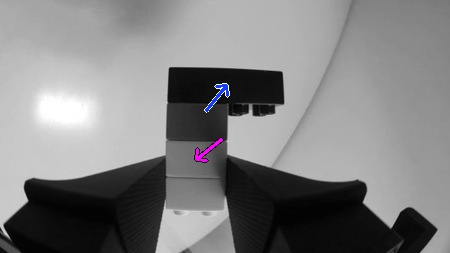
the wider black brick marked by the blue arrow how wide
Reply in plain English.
Approximately 1.8 cm.
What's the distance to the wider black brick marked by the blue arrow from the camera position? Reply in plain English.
Somewhere near 10.3 cm.
